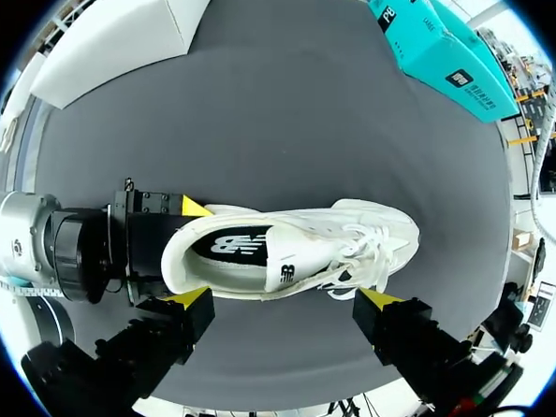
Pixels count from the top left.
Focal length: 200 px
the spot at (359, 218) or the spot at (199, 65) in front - the spot at (359, 218)
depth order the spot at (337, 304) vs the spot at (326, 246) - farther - the spot at (337, 304)
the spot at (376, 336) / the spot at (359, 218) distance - 5 inches
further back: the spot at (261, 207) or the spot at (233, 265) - the spot at (261, 207)
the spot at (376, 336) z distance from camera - 3 inches
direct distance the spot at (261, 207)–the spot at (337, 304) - 7 inches
